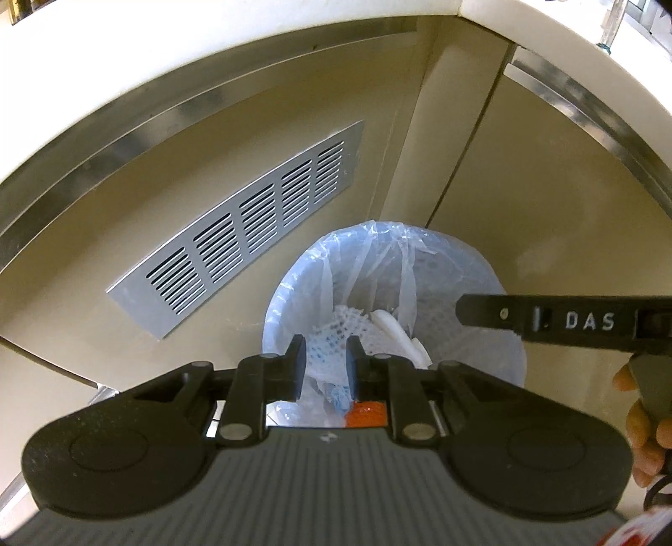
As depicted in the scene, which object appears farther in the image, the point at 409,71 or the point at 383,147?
the point at 383,147

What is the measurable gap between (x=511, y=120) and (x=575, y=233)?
0.131 m

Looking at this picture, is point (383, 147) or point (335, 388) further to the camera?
point (335, 388)

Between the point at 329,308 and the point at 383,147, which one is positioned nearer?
the point at 383,147

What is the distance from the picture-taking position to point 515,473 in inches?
1.61

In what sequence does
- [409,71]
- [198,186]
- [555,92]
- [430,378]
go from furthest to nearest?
[409,71] → [555,92] → [198,186] → [430,378]

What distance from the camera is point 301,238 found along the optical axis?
298mm

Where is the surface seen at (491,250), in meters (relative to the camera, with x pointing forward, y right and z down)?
(0.346, 0.203, -0.020)

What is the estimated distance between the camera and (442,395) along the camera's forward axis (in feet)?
0.283

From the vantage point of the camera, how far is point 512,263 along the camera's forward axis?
1.084 ft

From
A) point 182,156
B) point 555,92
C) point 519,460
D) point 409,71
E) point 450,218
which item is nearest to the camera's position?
point 519,460

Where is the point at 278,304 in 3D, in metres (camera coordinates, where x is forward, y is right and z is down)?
(0.258, -0.041, 0.032)

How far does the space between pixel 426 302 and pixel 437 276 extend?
0.143 ft

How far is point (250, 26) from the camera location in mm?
87

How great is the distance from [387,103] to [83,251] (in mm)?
255

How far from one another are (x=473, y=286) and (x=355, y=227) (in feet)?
0.460

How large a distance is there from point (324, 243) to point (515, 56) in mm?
252

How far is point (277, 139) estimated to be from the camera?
17.8 centimetres

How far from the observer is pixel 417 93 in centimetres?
27.9

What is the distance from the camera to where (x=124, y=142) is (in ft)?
0.314

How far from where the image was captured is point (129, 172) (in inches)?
4.32

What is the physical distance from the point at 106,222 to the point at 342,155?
0.193 m

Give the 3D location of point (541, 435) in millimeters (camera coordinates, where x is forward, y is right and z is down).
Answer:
(49, 47, 37)
